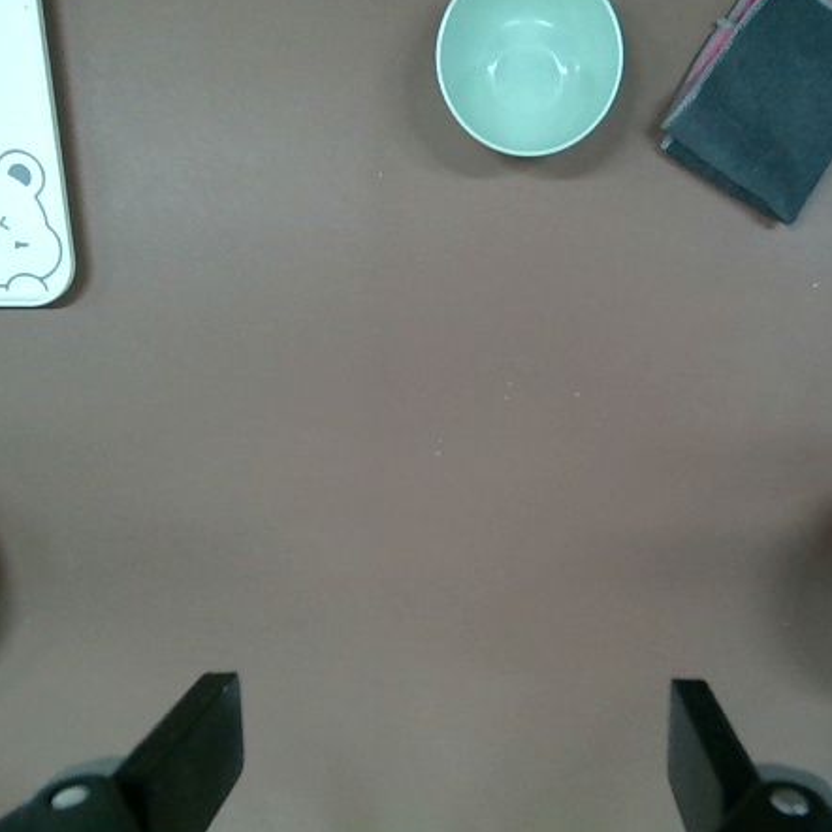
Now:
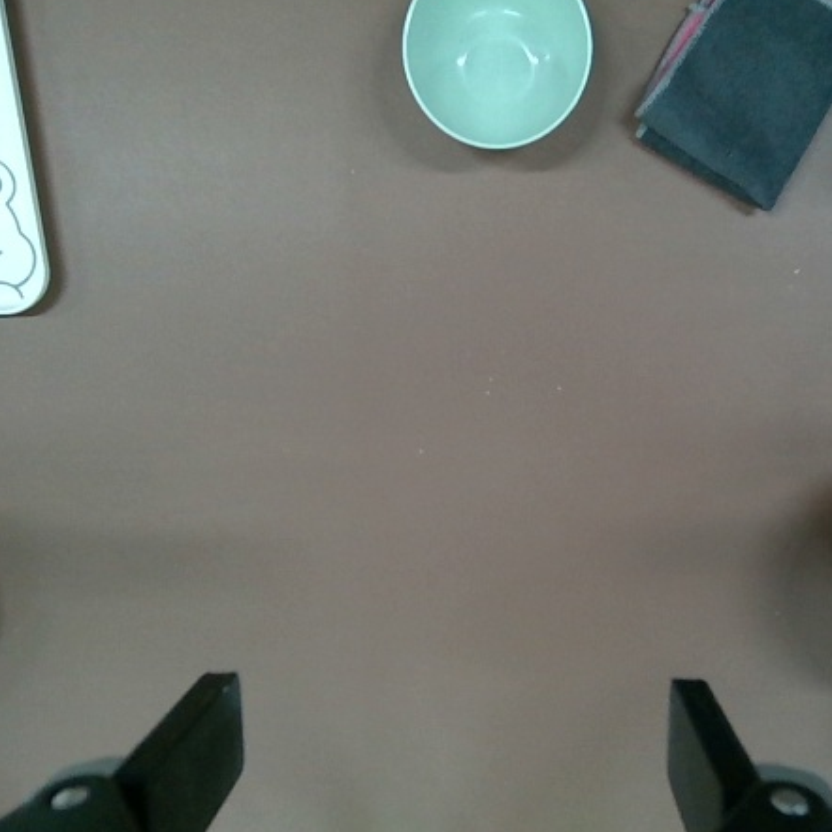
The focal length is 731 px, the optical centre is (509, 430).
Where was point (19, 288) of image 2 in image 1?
[44, 281]
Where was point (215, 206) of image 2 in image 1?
[242, 204]
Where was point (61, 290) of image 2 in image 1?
[85, 284]
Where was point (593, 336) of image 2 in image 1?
[613, 343]
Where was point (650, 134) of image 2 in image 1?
[675, 146]
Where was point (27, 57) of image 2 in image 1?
[61, 52]
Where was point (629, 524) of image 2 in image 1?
[643, 531]
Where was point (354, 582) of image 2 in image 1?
[368, 582]
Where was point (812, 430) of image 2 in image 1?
[826, 442]
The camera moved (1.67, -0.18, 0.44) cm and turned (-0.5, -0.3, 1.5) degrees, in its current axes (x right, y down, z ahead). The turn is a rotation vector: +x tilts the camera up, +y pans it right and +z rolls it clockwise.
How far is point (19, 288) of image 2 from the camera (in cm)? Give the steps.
In image 1: (44, 281)
Lens distortion: small
Corrected for the turn = (44, 281) rotated by (0.5, 0.3, -1.5) degrees = (45, 287)
Shift in x = 45 - 19 = 26 px
Pixels from centre = 45 - 509 = -464 px
Depth = (focal length * move right - pixels from centre * move ahead) / shift = (731 * 1.67 - (-464) * 0.44) / 26 = (1220.77 - (-204.16)) / 26 = 1424.93 / 26 = 54.8 cm
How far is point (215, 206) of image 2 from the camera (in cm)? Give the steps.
In image 1: (242, 204)
Lens distortion: small
Corrected for the turn = (242, 204) rotated by (0.5, 0.3, -1.5) degrees = (240, 204)
Shift in x = 240 - 215 = 25 px
Pixels from centre = 240 - 509 = -269 px
Depth = (focal length * move right - pixels from centre * move ahead) / shift = (731 * 1.67 - (-269) * 0.44) / 25 = (1220.77 - (-118.36)) / 25 = 1339.13 / 25 = 53.6 cm
